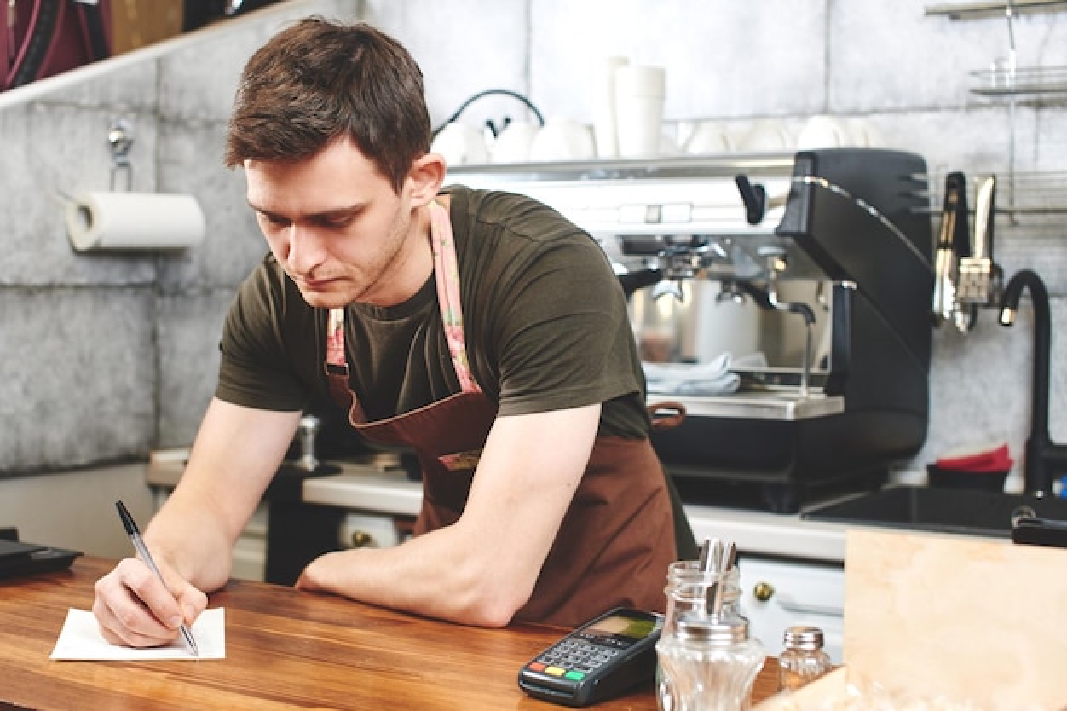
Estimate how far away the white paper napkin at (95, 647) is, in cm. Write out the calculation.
Edge pixels: (59, 633), (225, 633)
Real size ~ 17.5 cm
Apparent size = 225 - 59 = 166 px
Focal length ~ 1430 px
Depth = focal length * real size / apparent size = 1430 * 17.5 / 166 = 150.8 cm
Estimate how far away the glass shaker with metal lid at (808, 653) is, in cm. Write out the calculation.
Edge pixels: (799, 625), (799, 687)
Real size ~ 5.1 cm
Apparent size = 687 - 625 = 62 px
Depth = focal length * real size / apparent size = 1430 * 5.1 / 62 = 117.6 cm
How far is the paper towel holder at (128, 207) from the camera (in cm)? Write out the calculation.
Edge pixels: (64, 208), (202, 209)
Real size ~ 30.2 cm
Apparent size = sqrt((202 - 64)**2 + (209 - 208)**2) = 138 px
Depth = focal length * real size / apparent size = 1430 * 30.2 / 138 = 312.9 cm
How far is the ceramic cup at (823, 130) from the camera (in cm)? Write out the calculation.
Edge pixels: (797, 141), (849, 137)
Real size ~ 10.1 cm
Apparent size = sqrt((849 - 797)**2 + (141 - 137)**2) = 52 px
Depth = focal length * real size / apparent size = 1430 * 10.1 / 52 = 277.8 cm
